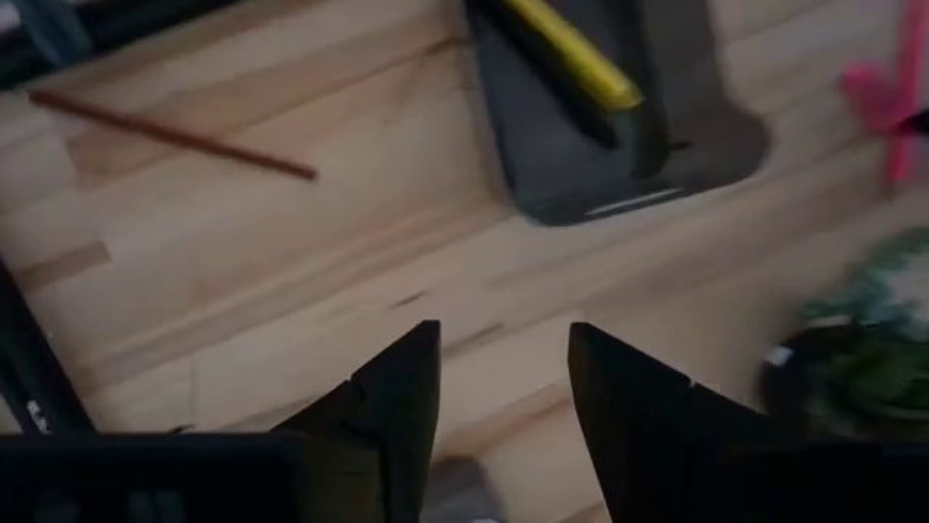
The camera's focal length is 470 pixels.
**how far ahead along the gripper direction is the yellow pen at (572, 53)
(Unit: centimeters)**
21.5 cm.

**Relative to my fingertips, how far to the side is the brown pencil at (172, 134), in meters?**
Left: 0.186 m.

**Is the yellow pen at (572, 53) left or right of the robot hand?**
Right.

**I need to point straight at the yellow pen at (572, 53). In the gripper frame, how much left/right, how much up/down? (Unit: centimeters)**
Right: 5.3 cm, then up: 8.0 cm.

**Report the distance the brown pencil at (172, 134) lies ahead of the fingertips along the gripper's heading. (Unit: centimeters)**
18.9 cm.

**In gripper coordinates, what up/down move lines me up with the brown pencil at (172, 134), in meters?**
Up: 0.034 m.

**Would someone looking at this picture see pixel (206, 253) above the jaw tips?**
Yes.

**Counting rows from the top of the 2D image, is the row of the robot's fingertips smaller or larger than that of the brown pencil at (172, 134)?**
Larger.

